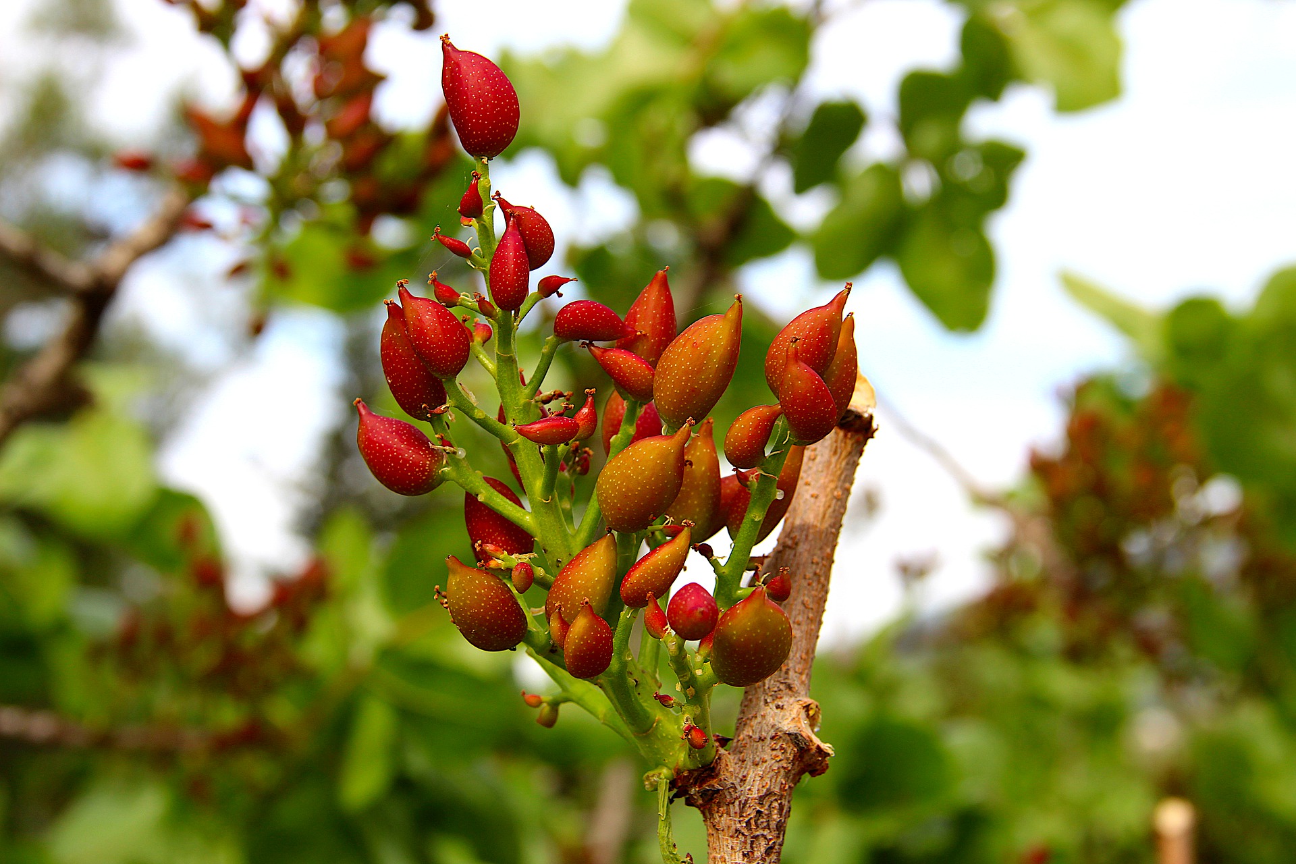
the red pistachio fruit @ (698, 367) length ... 1.9 centimetres
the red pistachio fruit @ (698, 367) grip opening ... 1.0 centimetres
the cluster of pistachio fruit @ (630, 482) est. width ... 6.2 centimetres
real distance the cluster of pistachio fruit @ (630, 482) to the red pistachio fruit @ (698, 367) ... 1.9 centimetres
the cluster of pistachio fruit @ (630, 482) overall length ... 10.5 centimetres
